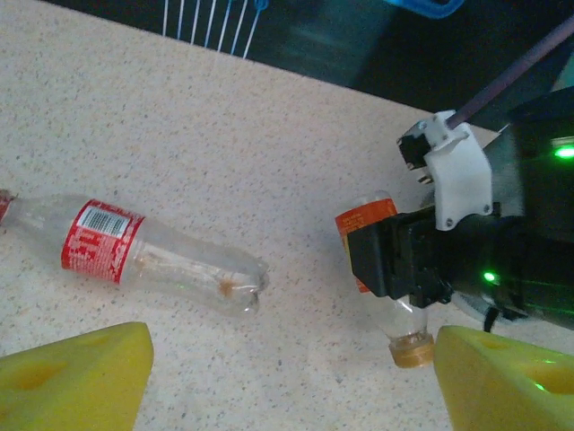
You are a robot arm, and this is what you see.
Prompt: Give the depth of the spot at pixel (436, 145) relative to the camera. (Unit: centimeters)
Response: 22.7 centimeters

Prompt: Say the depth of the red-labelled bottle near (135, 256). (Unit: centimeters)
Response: 27.5 centimeters

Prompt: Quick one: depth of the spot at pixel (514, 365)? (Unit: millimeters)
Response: 67 millimeters

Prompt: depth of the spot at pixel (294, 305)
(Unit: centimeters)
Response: 36.5 centimeters

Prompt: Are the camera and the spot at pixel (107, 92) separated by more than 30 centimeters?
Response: yes

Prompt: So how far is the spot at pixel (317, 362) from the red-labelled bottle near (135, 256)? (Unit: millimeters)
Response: 202 millimeters

